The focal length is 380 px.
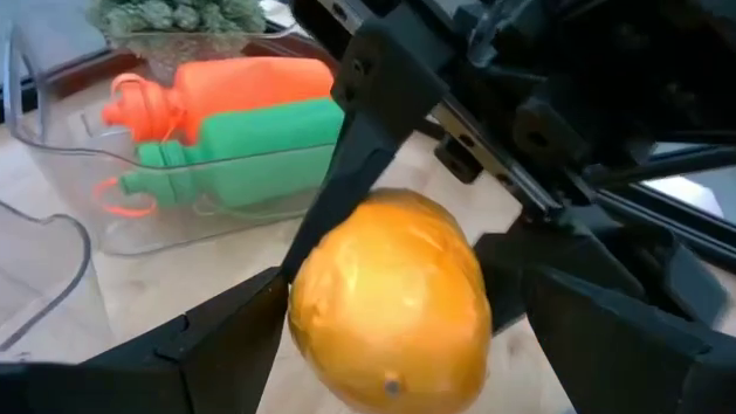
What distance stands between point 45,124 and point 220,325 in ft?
1.231

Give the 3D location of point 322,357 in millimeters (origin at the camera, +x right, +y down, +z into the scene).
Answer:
(-11, 37, 94)

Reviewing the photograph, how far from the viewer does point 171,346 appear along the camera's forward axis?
0.202 feet

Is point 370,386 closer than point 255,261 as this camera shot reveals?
Yes

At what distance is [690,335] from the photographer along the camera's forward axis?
0.063 m

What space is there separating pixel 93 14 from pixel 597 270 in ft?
1.362

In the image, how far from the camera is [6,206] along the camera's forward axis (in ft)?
0.871

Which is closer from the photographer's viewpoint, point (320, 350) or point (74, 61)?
point (320, 350)

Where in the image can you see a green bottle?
(245, 144)

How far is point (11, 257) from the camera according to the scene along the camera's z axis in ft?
0.804

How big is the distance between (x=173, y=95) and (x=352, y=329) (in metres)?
0.281

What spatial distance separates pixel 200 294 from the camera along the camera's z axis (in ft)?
0.847

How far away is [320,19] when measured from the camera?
146 millimetres

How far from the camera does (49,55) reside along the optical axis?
36.2 cm

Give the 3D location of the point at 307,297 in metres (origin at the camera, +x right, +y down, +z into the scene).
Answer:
(-0.016, 0.024, 0.098)

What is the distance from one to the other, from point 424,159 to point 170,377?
383 millimetres

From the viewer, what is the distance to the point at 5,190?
0.277 m

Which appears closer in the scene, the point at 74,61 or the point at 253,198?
the point at 253,198

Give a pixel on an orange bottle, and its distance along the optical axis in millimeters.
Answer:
[226,91], 306 millimeters
